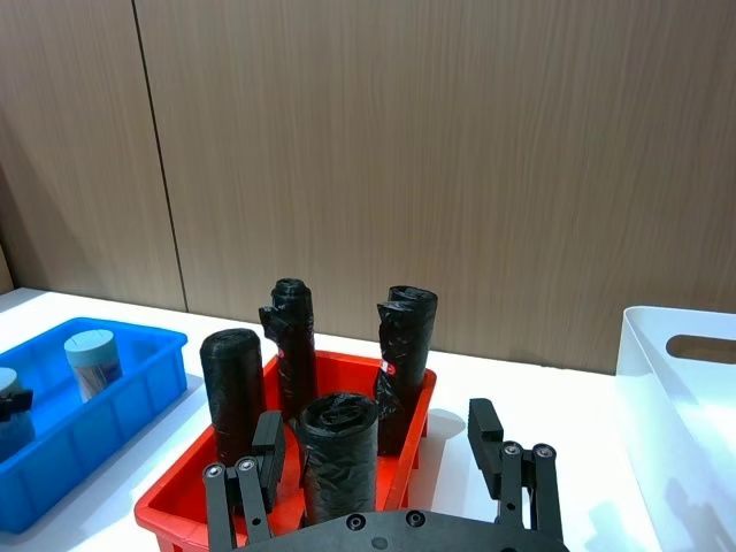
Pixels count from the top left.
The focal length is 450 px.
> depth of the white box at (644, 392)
402 mm
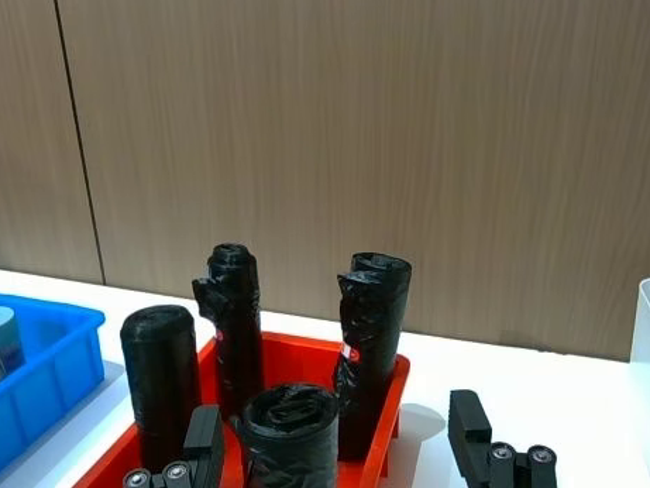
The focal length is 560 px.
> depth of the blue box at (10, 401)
441 mm
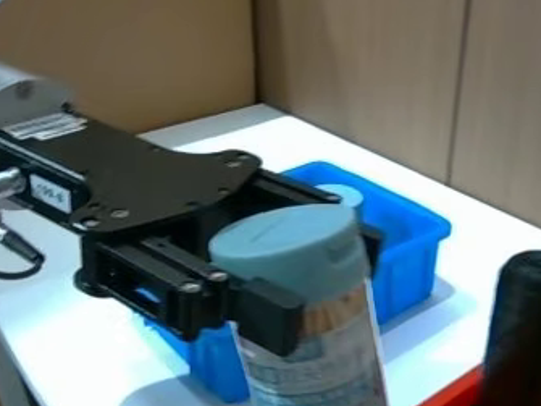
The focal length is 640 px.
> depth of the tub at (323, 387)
200 mm
